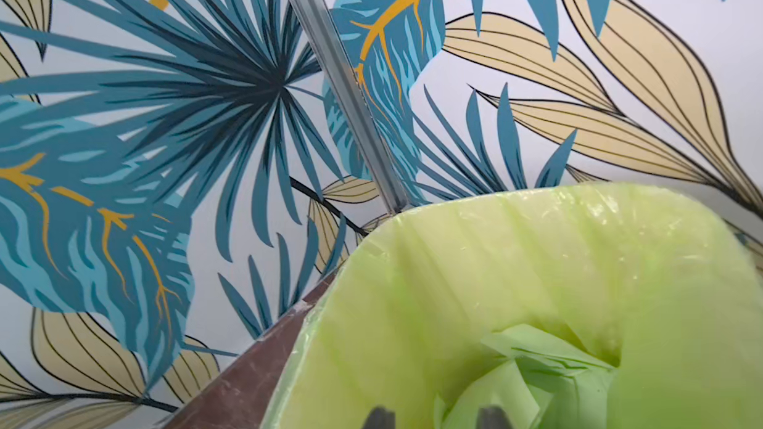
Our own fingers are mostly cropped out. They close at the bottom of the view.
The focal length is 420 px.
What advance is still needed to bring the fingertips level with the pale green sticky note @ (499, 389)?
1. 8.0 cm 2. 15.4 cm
2
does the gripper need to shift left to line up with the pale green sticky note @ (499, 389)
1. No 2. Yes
1
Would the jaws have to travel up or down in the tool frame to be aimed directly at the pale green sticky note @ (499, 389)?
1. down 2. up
1
